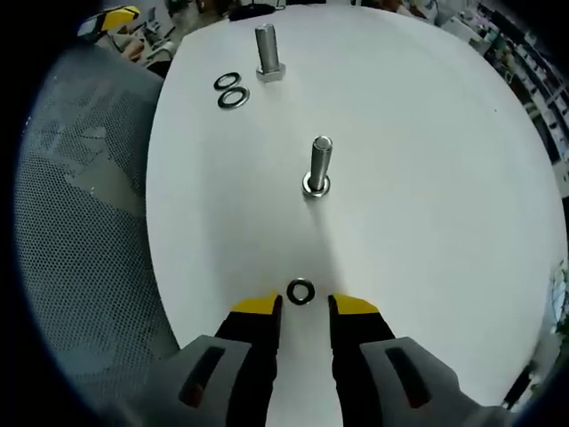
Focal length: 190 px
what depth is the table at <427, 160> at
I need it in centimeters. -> 14.9cm.
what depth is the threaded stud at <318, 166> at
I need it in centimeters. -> 10.1cm.
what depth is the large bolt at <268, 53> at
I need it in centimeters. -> 14.2cm.
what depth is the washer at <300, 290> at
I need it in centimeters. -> 12.7cm.
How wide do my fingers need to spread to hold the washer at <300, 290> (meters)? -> 0.020m.
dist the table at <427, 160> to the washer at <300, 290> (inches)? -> 6.6in.
